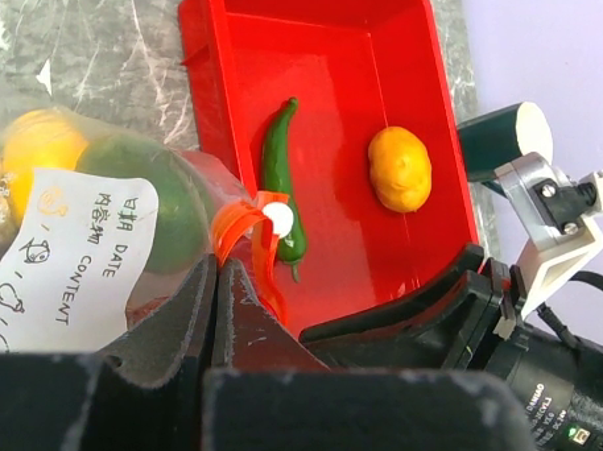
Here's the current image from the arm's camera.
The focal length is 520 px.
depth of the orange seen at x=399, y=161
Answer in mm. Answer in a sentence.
The orange seen at x=399, y=161 lies at roughly 527 millimetres from the camera.

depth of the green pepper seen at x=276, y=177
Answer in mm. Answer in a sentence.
The green pepper seen at x=276, y=177 lies at roughly 457 millimetres from the camera.

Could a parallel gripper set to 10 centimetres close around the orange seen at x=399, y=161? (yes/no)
yes

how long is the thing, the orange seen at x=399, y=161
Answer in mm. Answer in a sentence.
The estimated length of the orange seen at x=399, y=161 is 89 millimetres.

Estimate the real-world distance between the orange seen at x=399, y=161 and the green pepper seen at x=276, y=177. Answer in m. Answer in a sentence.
The orange seen at x=399, y=161 and the green pepper seen at x=276, y=177 sit about 0.149 metres from each other.

